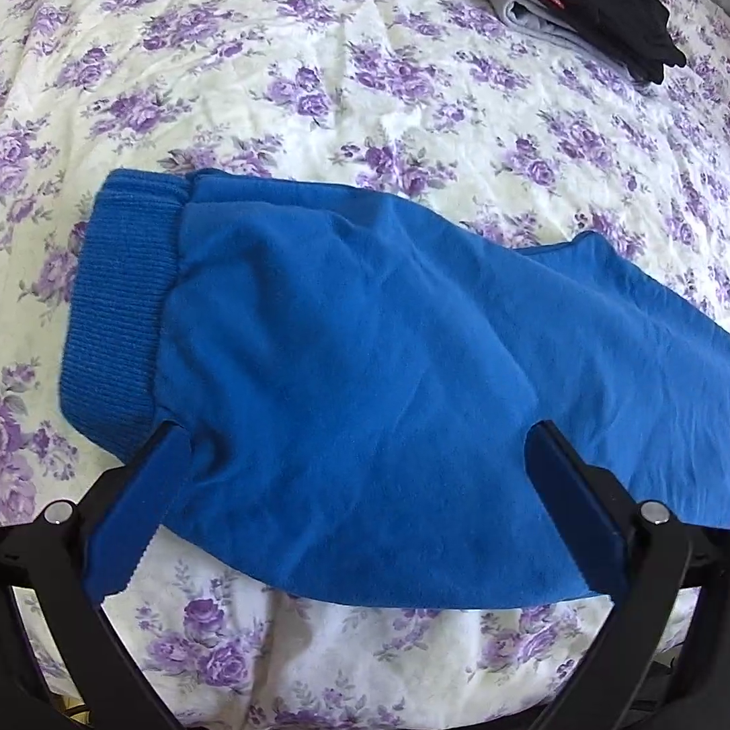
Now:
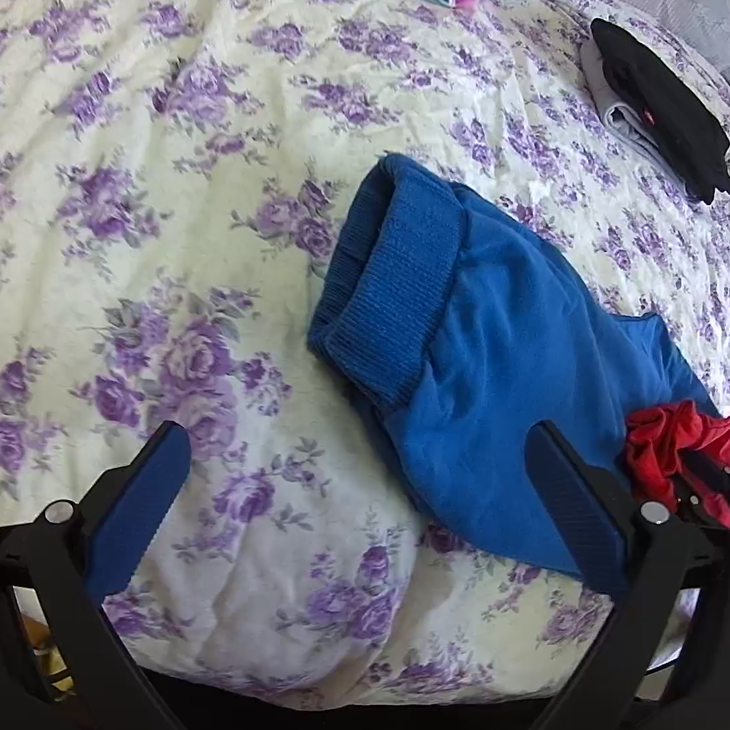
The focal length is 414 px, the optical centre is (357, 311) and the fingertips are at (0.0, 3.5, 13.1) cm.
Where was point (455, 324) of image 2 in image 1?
[172, 362]
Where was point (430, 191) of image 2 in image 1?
[129, 207]
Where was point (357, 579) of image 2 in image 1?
[186, 631]
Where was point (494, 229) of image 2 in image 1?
[213, 220]
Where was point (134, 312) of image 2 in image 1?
out of view
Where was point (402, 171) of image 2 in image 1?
[97, 198]
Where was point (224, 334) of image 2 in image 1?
[13, 411]
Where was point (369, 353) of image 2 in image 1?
[88, 417]
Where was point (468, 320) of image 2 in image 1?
[187, 352]
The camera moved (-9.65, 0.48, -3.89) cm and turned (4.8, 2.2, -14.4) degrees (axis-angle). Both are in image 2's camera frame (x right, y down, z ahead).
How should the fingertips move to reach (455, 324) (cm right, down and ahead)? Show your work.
In image 1: (172, 362)
Lens distortion: large, but it has little effect on this depth
Corrected for the turn = (172, 362) rotated by (-4.8, -2.2, 14.4) degrees = (139, 347)
Disparity in x = 139 - 455 = -316 px
Pixels from centre = 139 - 357 = -218 px
Depth = (focal length * move right - pixels from centre * move ahead) / disparity = (414 * (-9.65) - (-218) * (-3.89)) / (-316) = (-3995.1 - 848.02) / (-316) = -4843.12 / (-316) = 15.3 cm
Right of the camera = (x - centre x) * depth / focal length = (455 - 357) * 15.3 / 414 = 3.6 cm
Down from the camera = (y - centre y) * depth / focal length = (324 - 311) * 15.3 / 414 = 0.5 cm
From the fingertips = (right, down, depth) - fingertips = (3.6, 0.5, 15.3) - (0.0, 3.5, 13.1) = (3.6, -3.0, 2.2) cm
Between the fingers? no
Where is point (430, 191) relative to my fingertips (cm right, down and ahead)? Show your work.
In image 1: (129, 207)
Lens distortion: too large to triangulate
Estimated depth ~ 15.5 cm
Right of the camera ~ 2.9 cm
Down from the camera ~ -4.7 cm
From the fingertips = (right, down, depth) - fingertips = (2.9, -4.7, 15.5) - (0.0, 3.5, 13.1) = (2.9, -8.2, 2.4) cm
Between the fingers? no
